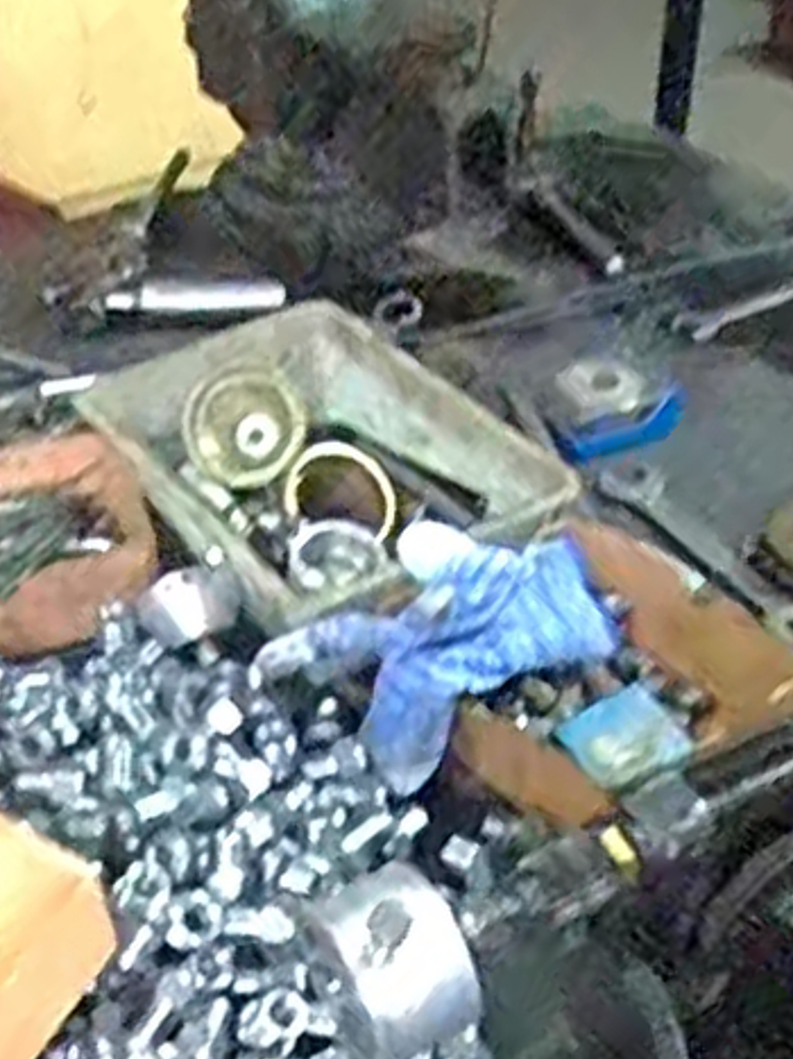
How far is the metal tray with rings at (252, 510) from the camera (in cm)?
75.0
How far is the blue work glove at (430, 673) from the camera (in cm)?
62.6
